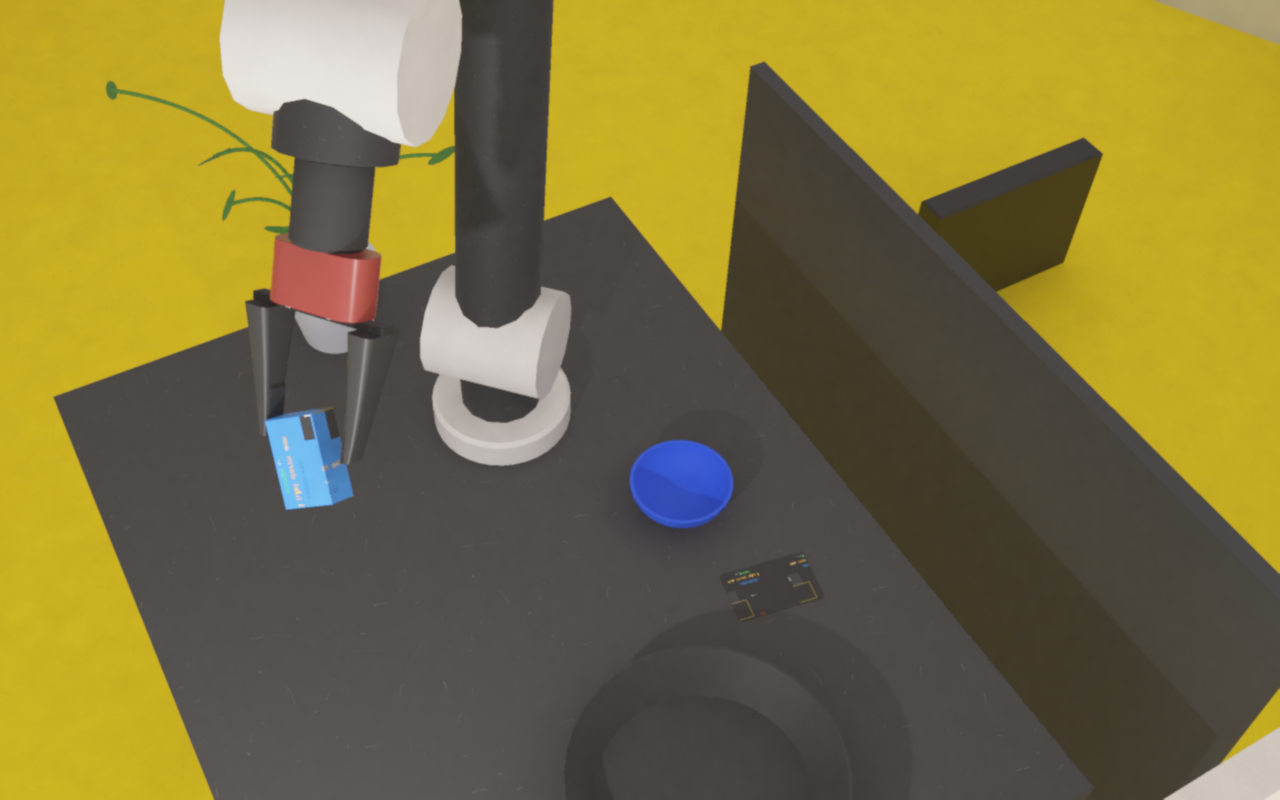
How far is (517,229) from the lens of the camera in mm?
1235

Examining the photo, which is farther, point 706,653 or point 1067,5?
point 1067,5

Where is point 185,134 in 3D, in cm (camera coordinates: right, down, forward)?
(-92.3, -53.9, 285.3)

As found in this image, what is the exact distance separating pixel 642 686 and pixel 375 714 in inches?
9.23

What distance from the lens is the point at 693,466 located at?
140.0 cm

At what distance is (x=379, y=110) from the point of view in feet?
2.778

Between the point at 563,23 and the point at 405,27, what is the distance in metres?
2.394

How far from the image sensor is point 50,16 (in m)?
3.094

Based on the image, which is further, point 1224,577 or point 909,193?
point 909,193

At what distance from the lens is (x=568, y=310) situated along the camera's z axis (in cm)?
137.0

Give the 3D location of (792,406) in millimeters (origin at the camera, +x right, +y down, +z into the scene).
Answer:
(205, 9, 1891)

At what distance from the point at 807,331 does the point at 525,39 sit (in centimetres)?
74.8

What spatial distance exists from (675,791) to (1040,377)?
54.2 centimetres

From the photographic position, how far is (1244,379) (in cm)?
251.2

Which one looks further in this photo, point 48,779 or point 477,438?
point 48,779

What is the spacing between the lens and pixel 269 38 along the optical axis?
2.760 ft

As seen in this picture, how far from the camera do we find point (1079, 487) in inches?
54.71

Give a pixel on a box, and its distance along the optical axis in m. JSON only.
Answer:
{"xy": [309, 458], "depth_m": 0.952}
